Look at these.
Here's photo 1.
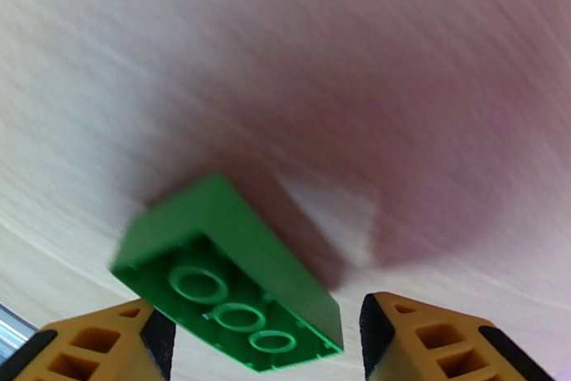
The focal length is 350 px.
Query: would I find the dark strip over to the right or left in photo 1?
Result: left
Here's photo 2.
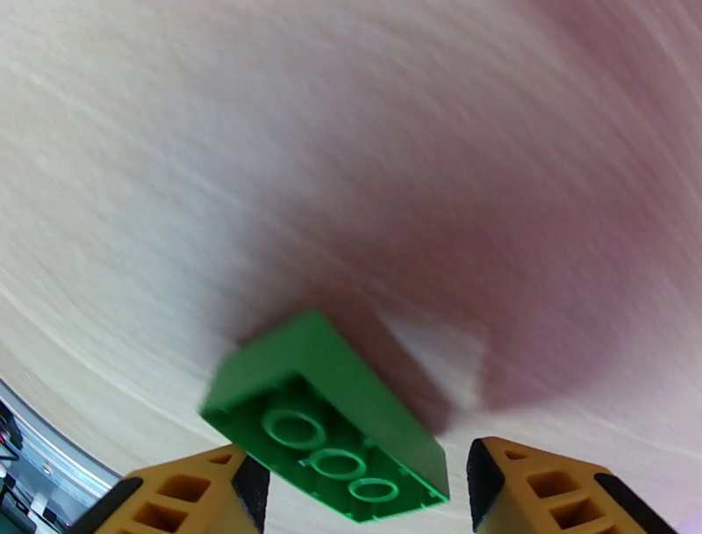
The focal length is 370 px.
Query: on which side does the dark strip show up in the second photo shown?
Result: left
